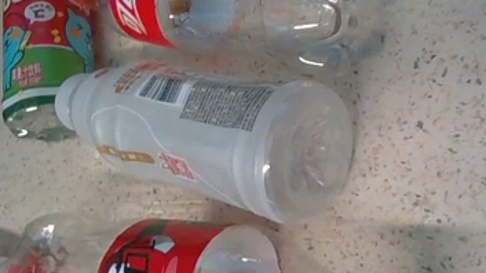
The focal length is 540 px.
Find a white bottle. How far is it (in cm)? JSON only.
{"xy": [259, 148], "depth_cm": 22.9}
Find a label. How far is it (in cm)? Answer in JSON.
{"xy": [149, 265], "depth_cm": 25.1}
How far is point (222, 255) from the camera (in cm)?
24.8
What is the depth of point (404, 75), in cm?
27.6
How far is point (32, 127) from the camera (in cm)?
36.9
